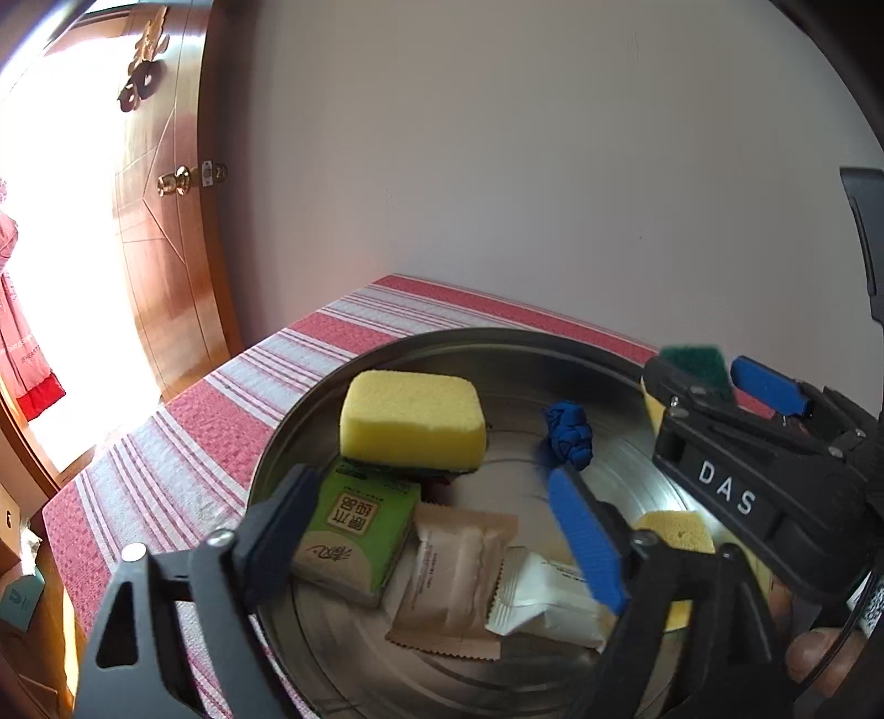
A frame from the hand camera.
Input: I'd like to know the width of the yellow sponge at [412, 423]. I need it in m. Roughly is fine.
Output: Something like 0.07 m.
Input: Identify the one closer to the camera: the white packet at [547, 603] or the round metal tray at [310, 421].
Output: Pretty sure it's the white packet.
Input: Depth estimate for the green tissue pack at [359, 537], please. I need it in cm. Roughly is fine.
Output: Close to 14 cm.
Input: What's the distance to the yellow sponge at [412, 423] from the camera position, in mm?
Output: Depth: 149 mm.
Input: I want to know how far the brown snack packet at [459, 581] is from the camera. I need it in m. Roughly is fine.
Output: I'd say 0.13 m.
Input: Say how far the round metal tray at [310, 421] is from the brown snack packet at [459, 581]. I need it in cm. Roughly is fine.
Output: Straight line: 10 cm.
